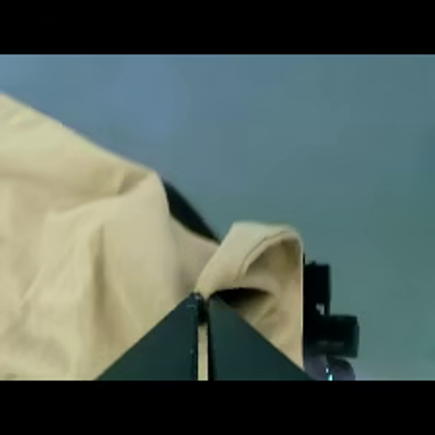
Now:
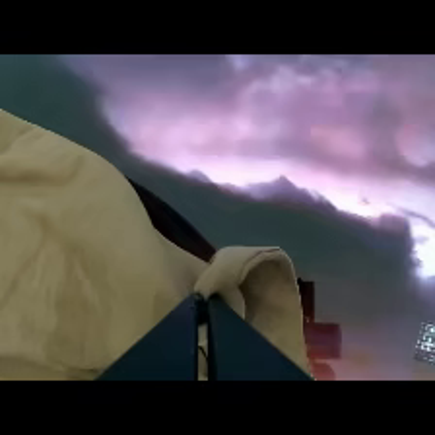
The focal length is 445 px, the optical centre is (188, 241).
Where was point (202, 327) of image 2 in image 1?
on the gripper
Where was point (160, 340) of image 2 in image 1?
on the gripper
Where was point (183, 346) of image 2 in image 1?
on the gripper
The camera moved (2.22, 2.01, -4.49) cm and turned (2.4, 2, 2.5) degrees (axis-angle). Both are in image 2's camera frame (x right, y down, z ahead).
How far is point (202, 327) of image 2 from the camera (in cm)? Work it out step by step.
Match in image 1: it moves with the camera, so can't triangulate
Depth ≈ 15.2 cm
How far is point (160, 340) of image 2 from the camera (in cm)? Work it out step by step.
Match in image 1: it moves with the camera, so can't triangulate
Depth ≈ 12.3 cm
